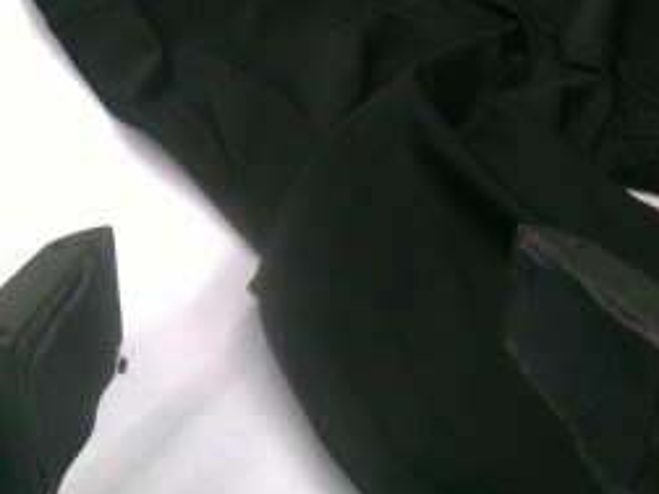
<question>If I'm looking through this camera, how far away is the point at [137, 82]?
A: 12.5 inches B: 7.7 inches</question>
<answer>B</answer>
<question>For this image, determine the depth of the point at [594, 351].
A: 2.3 inches B: 4.6 inches C: 1.6 inches D: 3.2 inches</question>
<answer>D</answer>
<question>checking depth order, the point at [589, 137] or the point at [456, 328] nearer the camera?
A: the point at [589, 137] B: the point at [456, 328]</question>
<answer>B</answer>
<question>How far is the point at [359, 260] from where the picture was taken?
A: 2.7 inches B: 3.8 inches C: 7.4 inches D: 5.3 inches</question>
<answer>C</answer>
<question>The point at [519, 126] — depth?
A: 15.5 inches B: 25.1 inches C: 9.5 inches</question>
<answer>C</answer>
<question>How far off is the point at [228, 469] from whoever took this picture?
A: 3.9 inches B: 5.7 inches</question>
<answer>B</answer>
<question>Can you estimate how far the point at [519, 126] is from the point at [456, 328]?
A: 18.0 inches B: 3.9 inches C: 8.4 inches D: 38.3 inches</question>
<answer>B</answer>
